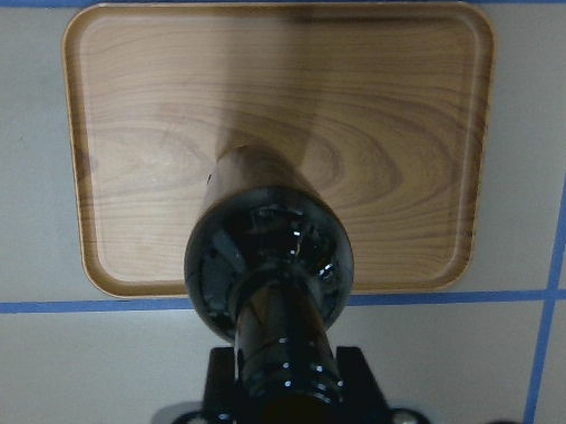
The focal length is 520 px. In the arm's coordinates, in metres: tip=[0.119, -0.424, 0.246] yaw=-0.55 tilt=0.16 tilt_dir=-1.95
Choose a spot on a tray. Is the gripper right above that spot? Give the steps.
Tray: at (369, 92)
Where the gripper would land: (284, 379)
Gap right in the picture ≈ 0.088 m
Gap up in the picture ≈ 0.068 m
Picture right, in the arm's axes = (cos(yaw), sin(yaw)) = (cos(-0.55), sin(-0.55)) = (0.853, -0.523)
Picture up, in the arm's axes = (-sin(yaw), cos(yaw)) = (0.523, 0.853)
Move = gap right * picture right + gap up * picture up = 0.088 * (0.853, -0.523) + 0.068 * (0.523, 0.853) = (0.111, 0.012) m
Goal = tip + move = (0.119, -0.424) + (0.111, 0.012) = (0.230, -0.412) m
Distance to move = sqrt(0.111^2 + 0.012^2) = 0.112 m
Lined up (within 0.02 m)? 0.112 >= 0.02, so no
